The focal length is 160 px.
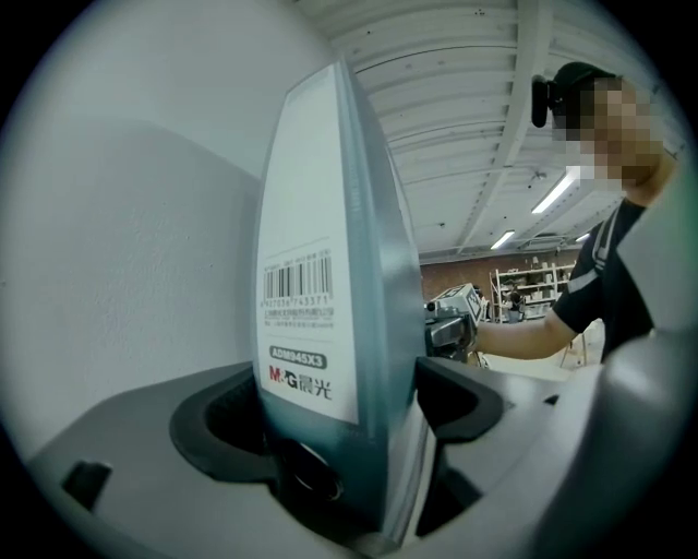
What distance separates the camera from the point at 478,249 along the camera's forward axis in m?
4.150

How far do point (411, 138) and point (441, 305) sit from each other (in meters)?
1.732

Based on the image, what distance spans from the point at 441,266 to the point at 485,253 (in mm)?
1433

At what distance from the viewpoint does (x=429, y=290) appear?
473.9 centimetres

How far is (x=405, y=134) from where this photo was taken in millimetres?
1186

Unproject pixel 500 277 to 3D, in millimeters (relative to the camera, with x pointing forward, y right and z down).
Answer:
(3495, 4092, -49)

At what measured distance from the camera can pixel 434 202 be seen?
2.304m

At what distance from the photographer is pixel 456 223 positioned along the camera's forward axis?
2.936m

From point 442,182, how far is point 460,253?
331.2 centimetres

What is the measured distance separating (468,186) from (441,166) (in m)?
0.685

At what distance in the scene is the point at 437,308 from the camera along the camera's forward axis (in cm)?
28.7

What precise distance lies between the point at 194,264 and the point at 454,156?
7.442 ft

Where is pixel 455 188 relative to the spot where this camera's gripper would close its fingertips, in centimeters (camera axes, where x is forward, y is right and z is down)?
(181.1, 152.1, -135.5)

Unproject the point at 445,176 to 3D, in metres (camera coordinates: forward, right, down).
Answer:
(1.713, 1.244, -1.319)

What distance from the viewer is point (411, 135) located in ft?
3.916

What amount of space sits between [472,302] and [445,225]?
3.538 meters

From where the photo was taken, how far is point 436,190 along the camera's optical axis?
201.1 cm

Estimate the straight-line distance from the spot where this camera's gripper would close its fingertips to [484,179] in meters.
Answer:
2.816

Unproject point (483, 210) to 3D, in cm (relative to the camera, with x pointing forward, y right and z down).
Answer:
(211.8, 221.6, -113.6)

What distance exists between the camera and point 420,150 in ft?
4.448
